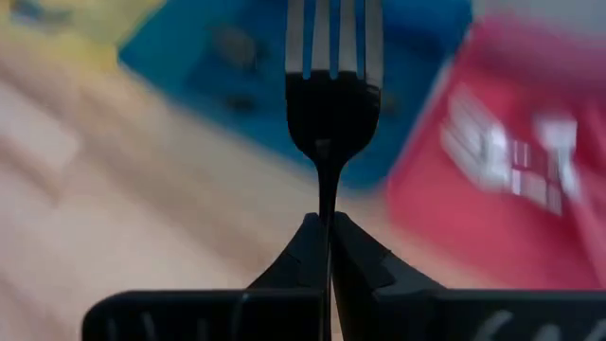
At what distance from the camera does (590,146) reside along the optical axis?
241 mm

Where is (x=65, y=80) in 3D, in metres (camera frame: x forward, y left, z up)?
(0.347, 0.269, 0.104)

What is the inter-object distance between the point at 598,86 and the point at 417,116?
13.8 cm

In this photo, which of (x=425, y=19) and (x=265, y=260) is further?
(x=425, y=19)

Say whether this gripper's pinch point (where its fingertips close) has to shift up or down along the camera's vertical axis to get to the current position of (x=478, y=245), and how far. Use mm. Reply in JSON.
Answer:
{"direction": "down", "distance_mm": 38}

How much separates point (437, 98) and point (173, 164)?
0.254 meters

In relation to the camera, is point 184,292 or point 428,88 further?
point 428,88

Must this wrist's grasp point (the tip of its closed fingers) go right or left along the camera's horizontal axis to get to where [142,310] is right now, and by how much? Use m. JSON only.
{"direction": "left", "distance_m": 0.029}

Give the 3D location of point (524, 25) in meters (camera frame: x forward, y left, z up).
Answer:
(0.237, -0.174, 0.115)

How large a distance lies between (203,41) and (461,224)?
314 mm

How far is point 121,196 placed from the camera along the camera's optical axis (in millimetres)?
283

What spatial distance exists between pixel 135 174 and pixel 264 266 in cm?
15.4

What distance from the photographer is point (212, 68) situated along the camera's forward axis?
33.0 centimetres

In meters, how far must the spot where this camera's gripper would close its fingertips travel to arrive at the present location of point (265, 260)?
0.153

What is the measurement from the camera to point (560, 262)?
222 mm

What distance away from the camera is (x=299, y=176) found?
10.70 inches

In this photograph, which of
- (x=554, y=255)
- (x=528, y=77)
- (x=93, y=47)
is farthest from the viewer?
(x=93, y=47)

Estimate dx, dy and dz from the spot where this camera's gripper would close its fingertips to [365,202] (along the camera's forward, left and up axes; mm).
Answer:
(147, -43, -6)

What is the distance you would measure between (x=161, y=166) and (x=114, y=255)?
8.7 centimetres

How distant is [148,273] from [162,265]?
0.042ft

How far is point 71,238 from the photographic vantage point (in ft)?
0.896

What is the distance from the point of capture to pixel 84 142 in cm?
31.1

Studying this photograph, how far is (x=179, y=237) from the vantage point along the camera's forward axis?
0.263m

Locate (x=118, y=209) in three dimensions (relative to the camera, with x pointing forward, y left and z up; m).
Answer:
(0.278, 0.167, -0.034)

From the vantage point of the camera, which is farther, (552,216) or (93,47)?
(93,47)

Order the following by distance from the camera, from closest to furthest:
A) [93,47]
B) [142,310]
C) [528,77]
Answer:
[142,310], [528,77], [93,47]

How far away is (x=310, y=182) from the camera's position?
268 mm
